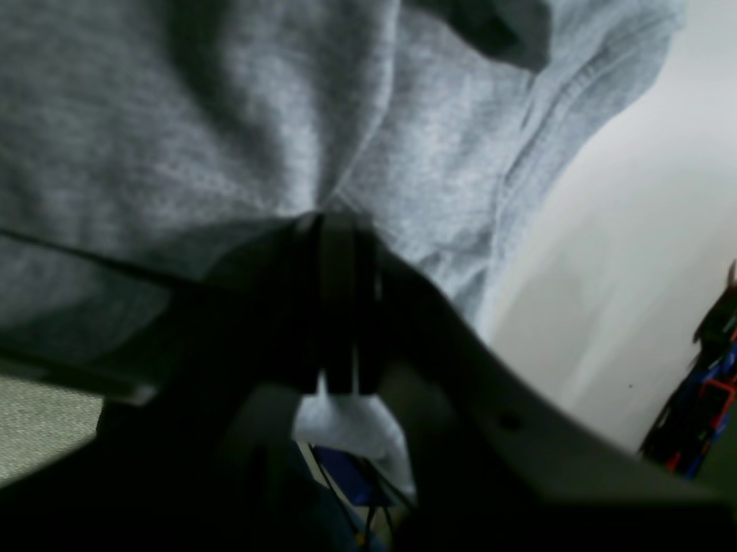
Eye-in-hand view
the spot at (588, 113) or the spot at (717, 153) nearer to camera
spot at (588, 113)

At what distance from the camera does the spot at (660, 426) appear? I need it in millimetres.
571

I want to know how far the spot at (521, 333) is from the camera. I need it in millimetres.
215

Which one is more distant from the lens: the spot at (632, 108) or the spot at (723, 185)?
spot at (723, 185)

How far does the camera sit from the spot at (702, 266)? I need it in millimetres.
389

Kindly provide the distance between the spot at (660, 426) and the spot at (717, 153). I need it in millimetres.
430

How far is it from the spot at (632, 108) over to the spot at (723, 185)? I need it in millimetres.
202

